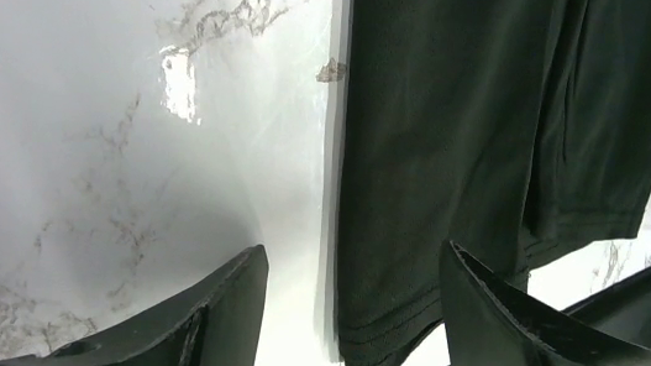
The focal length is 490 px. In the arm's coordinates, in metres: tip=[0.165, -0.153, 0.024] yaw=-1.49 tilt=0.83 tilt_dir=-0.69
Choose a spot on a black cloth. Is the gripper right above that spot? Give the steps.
Black cloth: pixel (525, 24)
Spot straight below the gripper: (316, 234)
Gap right in the picture ~ 0.091 m
Gap up in the picture ~ 0.067 m
Picture right, in the arm's axes = (cos(yaw), sin(yaw)) = (cos(-1.49), sin(-1.49)) = (0.081, -0.997)
Picture up, in the arm's axes = (-sin(yaw), cos(yaw)) = (0.997, 0.081)
Move = gap right * picture right + gap up * picture up = 0.091 * (0.081, -0.997) + 0.067 * (0.997, 0.081) = (0.074, -0.085) m
Goal = tip + move = (0.165, -0.153) + (0.074, -0.085) = (0.239, -0.238) m
Distance to move = sqrt(0.074**2 + (-0.085)**2) = 0.113 m
Lined up (within 0.02 m)? 0.113 >= 0.02, so no
